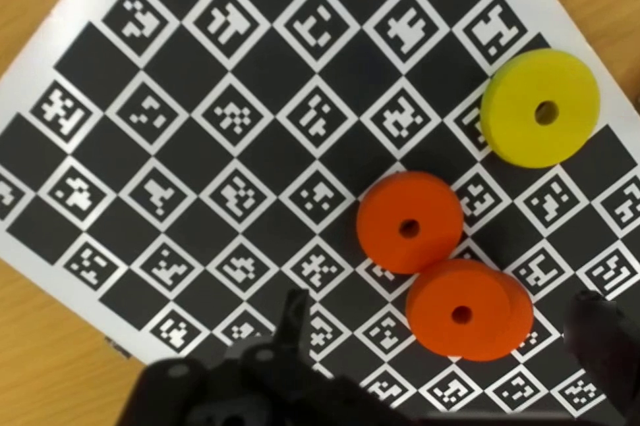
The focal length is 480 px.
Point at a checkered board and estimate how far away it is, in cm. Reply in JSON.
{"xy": [191, 126], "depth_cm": 16.3}
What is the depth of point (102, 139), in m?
0.164
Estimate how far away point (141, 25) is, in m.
0.151
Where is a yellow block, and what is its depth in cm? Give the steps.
Location: (540, 114)
Endpoints: (540, 49), (540, 167)
Apparent span = 167 - 49 = 118 px
Real span ≈ 3.6 cm
Distance = focal length × real span / apparent span = 480 × 3.6 / 118 = 14.6 cm
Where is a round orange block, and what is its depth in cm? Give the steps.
Location: (410, 219)
Endpoints: (360, 245), (457, 198)
Apparent span = √((457 - 360)² + (245 - 198)²) = 108 px
Real span ≈ 3.7 cm
Distance = focal length × real span / apparent span = 480 × 3.7 / 108 = 16.4 cm
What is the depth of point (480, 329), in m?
0.170
